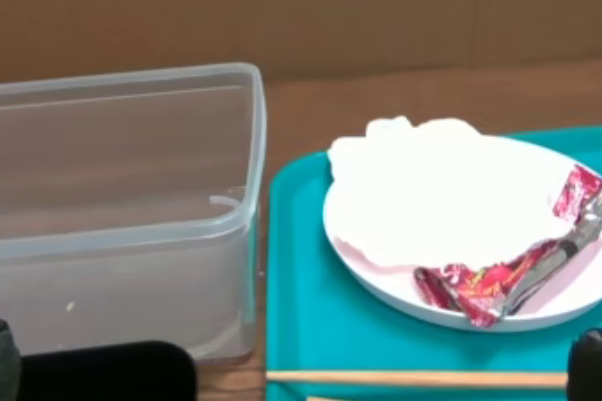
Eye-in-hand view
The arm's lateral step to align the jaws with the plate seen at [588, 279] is 17 cm right.
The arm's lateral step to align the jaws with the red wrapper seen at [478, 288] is 9 cm right.
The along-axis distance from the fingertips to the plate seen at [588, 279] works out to 19 cm.
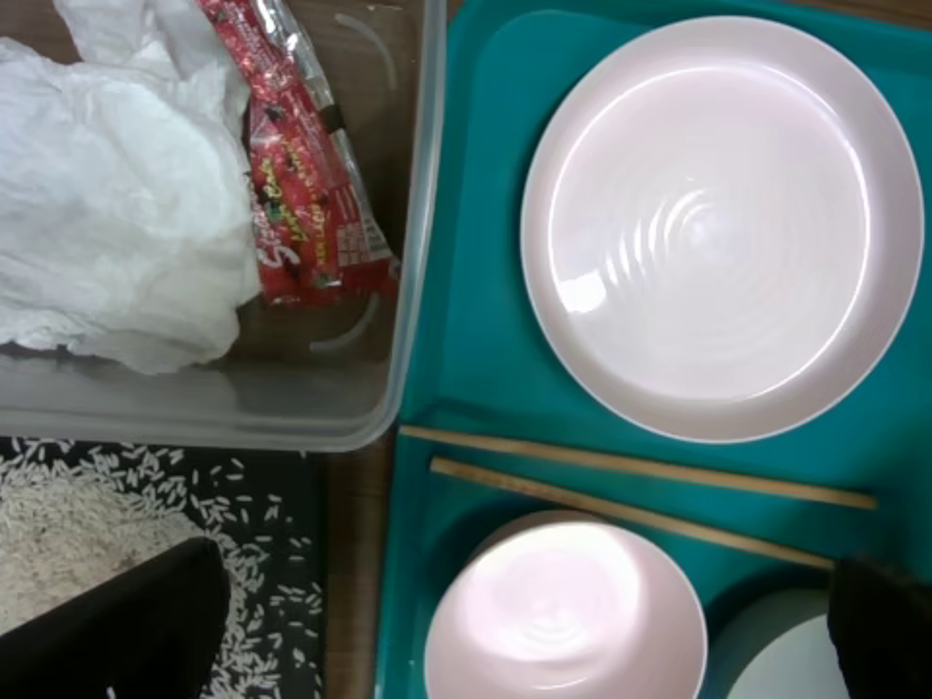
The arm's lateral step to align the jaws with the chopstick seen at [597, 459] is 3 cm right.
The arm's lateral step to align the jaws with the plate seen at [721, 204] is 9 cm right.
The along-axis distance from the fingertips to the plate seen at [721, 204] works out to 23 cm.
